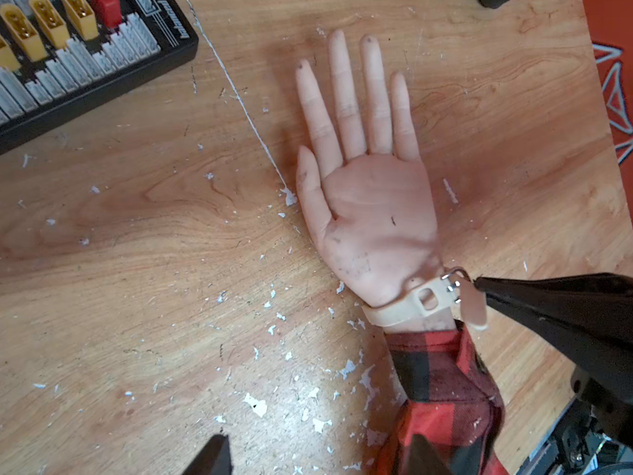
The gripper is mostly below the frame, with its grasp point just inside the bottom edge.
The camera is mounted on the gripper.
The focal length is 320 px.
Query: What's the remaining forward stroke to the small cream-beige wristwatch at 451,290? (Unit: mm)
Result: 124 millimetres
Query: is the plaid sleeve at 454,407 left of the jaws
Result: No
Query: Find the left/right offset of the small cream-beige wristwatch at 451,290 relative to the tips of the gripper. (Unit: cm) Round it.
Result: Right 9 centimetres
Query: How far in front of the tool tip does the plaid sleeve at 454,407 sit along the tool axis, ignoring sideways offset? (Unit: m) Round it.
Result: 0.09 metres
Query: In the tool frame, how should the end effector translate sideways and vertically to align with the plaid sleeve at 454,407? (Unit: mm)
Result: Right 91 millimetres and down 87 millimetres
